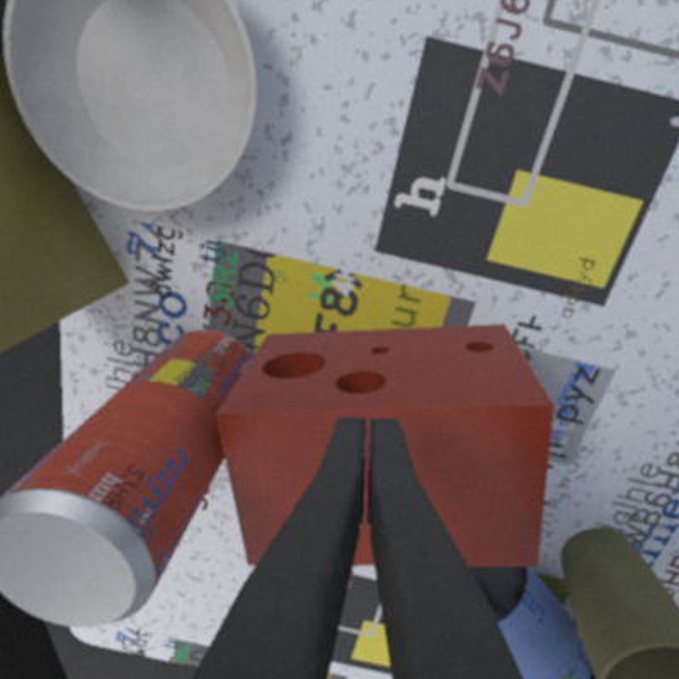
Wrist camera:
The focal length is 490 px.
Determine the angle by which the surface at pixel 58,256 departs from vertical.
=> 0 degrees
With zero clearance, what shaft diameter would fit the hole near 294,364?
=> 2.8 centimetres
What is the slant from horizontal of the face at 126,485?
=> 90 degrees
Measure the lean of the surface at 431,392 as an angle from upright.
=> 0 degrees
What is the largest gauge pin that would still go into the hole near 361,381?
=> 2.0 centimetres
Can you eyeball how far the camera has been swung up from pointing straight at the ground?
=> 23 degrees
